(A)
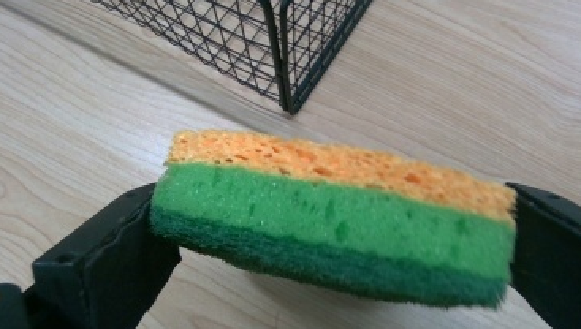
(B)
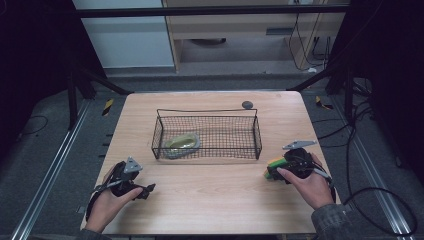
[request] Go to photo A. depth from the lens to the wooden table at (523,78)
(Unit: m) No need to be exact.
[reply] 0.19 m
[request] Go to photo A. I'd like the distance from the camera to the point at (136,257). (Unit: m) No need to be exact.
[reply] 0.07 m
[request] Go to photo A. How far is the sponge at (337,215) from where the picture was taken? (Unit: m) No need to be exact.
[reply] 0.07 m
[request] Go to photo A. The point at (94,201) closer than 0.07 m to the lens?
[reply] no
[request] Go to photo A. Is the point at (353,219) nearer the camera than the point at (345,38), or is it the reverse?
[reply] the point at (353,219)
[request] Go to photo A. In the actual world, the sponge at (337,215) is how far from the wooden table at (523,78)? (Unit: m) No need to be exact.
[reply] 0.18 m
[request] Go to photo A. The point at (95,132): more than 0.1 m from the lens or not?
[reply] yes
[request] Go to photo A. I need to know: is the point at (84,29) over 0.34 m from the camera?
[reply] no
